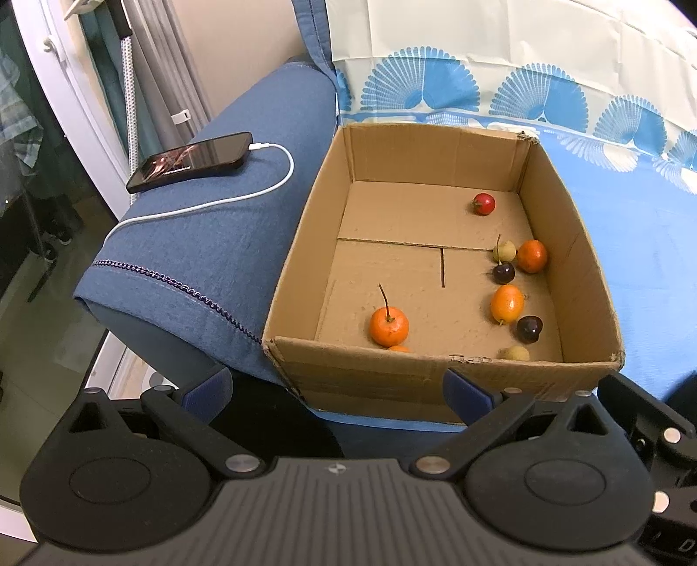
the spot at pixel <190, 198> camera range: 12 inches
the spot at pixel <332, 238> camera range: 16 inches
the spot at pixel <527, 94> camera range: 21 inches
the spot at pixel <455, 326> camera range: 13 inches
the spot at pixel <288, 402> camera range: 11 inches
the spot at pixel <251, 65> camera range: 31 inches
